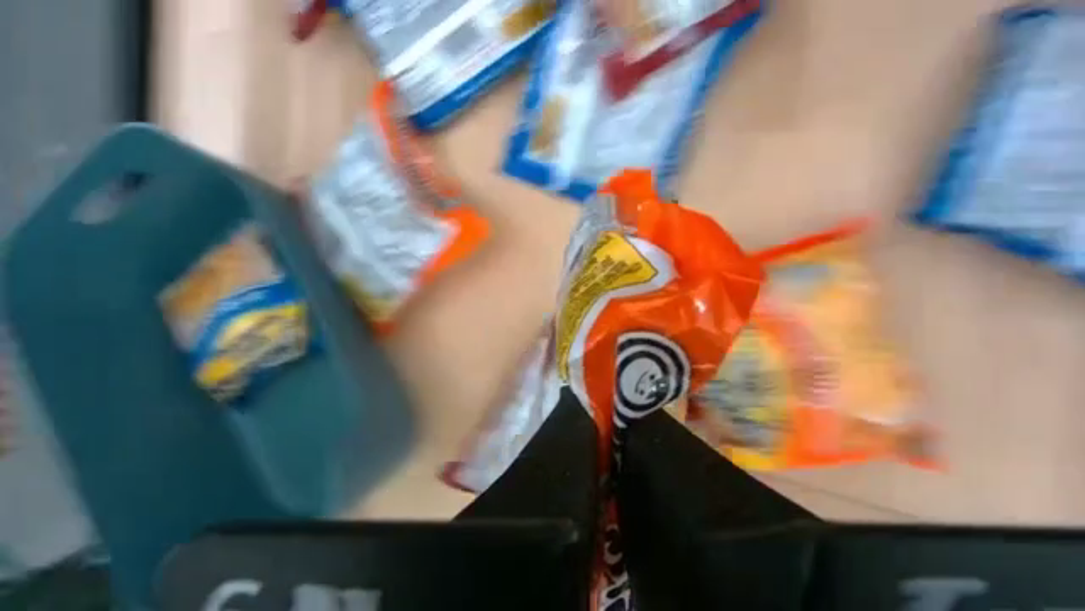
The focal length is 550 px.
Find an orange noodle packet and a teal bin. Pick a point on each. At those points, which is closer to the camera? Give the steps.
Orange noodle packet: pixel (662, 282), depth ≈ 9.7 cm
Teal bin: pixel (187, 465), depth ≈ 39.6 cm
Compare the depths: 9.7 < 39.6
Answer: orange noodle packet
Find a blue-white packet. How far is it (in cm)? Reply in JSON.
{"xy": [1007, 194], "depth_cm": 26.9}
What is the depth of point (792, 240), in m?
0.331
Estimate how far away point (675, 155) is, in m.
0.335
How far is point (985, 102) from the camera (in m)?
0.280
